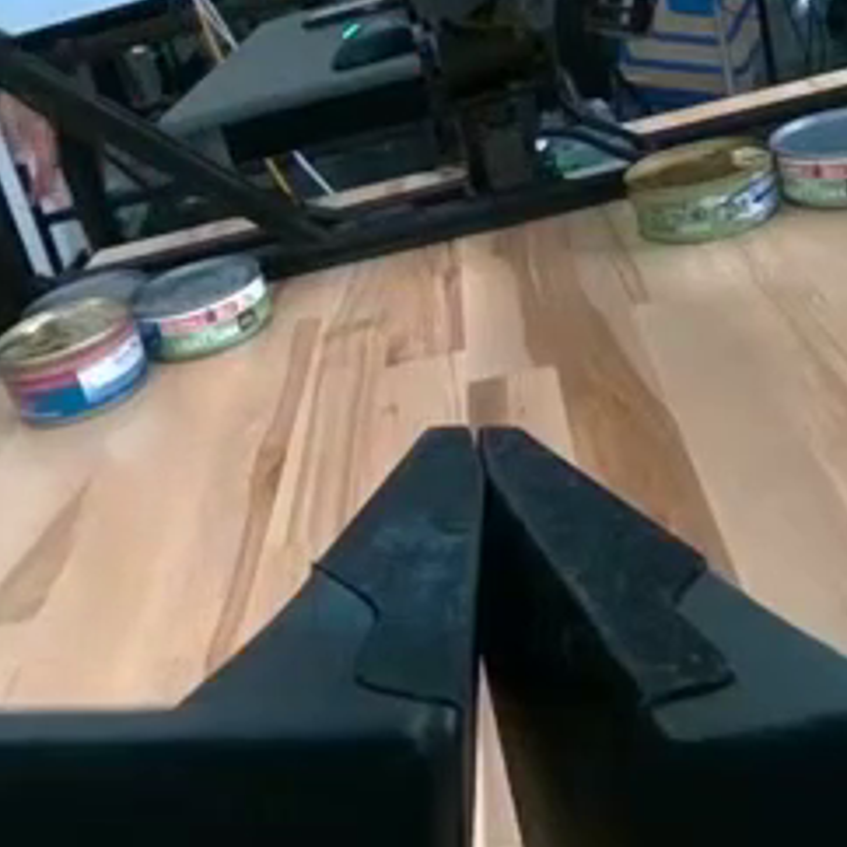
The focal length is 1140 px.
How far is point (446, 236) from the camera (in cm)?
77.2
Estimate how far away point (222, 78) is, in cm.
131.2
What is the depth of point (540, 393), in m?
0.524
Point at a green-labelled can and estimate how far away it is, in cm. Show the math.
Position in the image: (701, 187)
Endpoints: (636, 208), (775, 173)
Apparent span = sqrt((775 - 636)^2 + (208 - 173)^2) = 143 px
Real span ≈ 8.1 cm
Distance = focal length * real span / apparent span = 1140 * 8.1 / 143 = 64.6 cm
